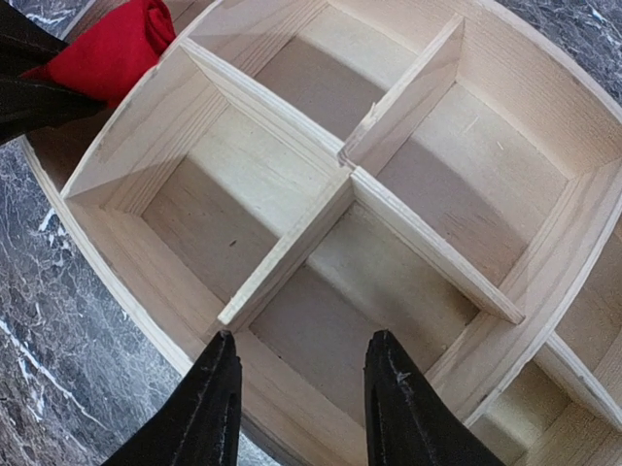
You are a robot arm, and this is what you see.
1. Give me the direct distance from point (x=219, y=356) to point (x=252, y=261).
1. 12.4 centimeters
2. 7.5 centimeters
2
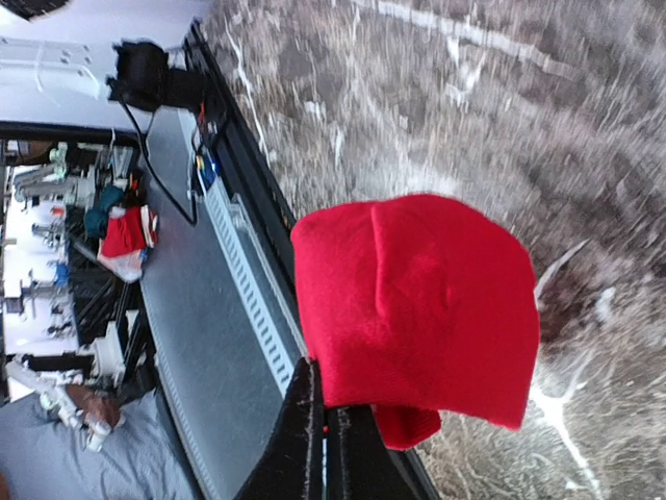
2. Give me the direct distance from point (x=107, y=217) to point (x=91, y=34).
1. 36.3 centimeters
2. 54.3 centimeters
1
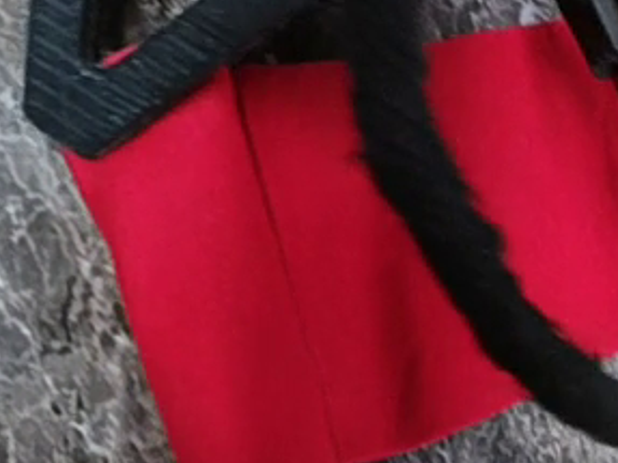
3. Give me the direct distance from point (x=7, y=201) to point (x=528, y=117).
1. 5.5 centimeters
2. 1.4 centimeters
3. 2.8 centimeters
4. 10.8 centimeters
4
